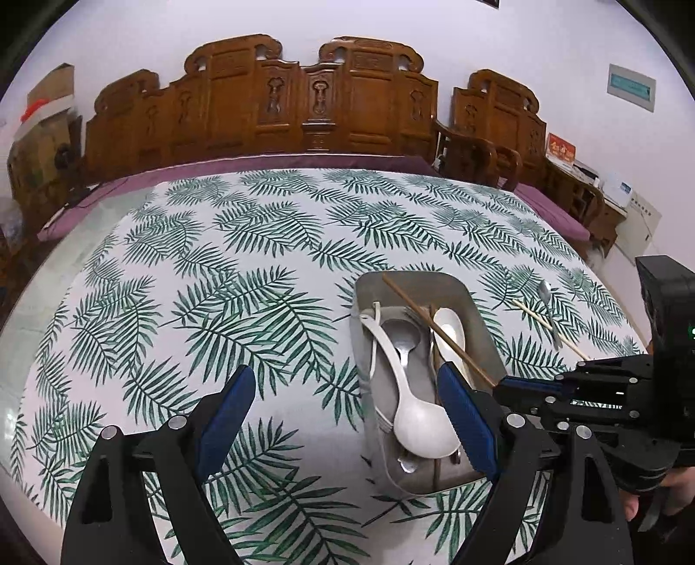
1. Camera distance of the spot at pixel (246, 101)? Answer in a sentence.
In this image, the depth of the spot at pixel (246, 101) is roughly 976 millimeters.
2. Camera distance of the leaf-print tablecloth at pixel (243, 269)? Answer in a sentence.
In this image, the depth of the leaf-print tablecloth at pixel (243, 269) is roughly 340 millimeters.
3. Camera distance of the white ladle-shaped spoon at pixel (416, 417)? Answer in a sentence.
In this image, the depth of the white ladle-shaped spoon at pixel (416, 417) is roughly 197 millimeters.
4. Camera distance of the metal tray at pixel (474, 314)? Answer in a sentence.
In this image, the depth of the metal tray at pixel (474, 314) is roughly 249 millimeters.
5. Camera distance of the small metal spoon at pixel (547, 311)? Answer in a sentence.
In this image, the depth of the small metal spoon at pixel (547, 311) is roughly 330 millimeters.
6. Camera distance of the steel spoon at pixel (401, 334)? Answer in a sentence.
In this image, the depth of the steel spoon at pixel (401, 334) is roughly 275 millimeters.
